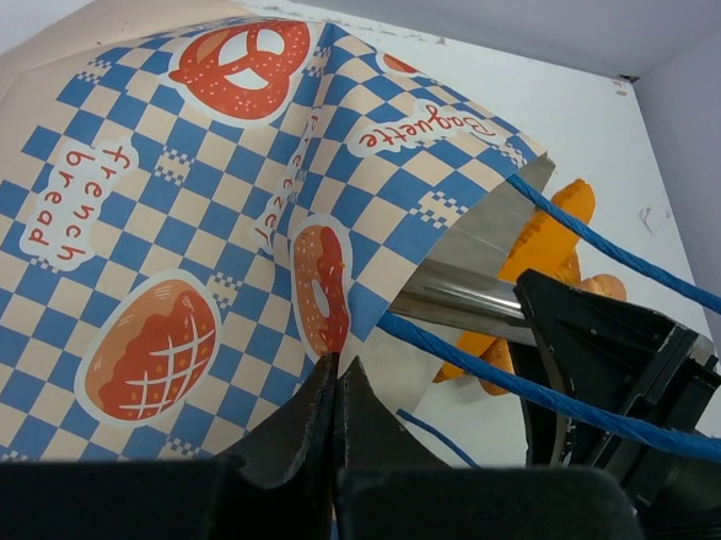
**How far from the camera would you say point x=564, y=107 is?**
718 millimetres

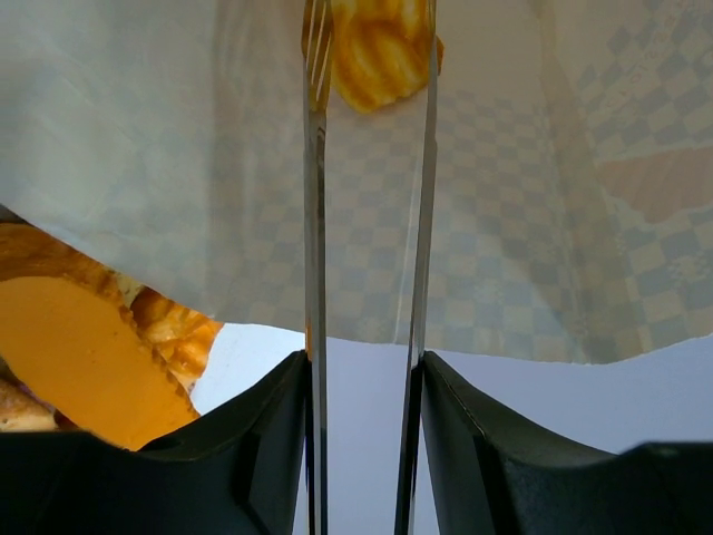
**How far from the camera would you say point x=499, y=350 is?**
168 millimetres

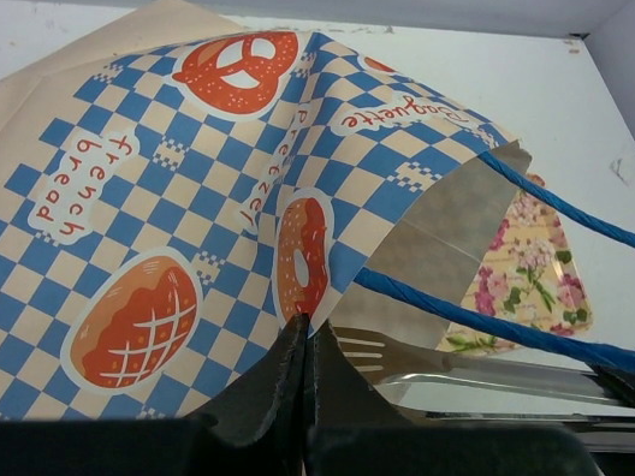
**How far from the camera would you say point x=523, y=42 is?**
739 millimetres

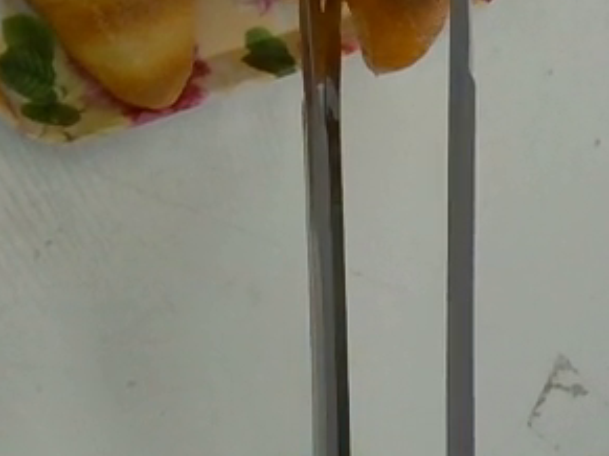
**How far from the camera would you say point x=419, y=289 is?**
364 millimetres

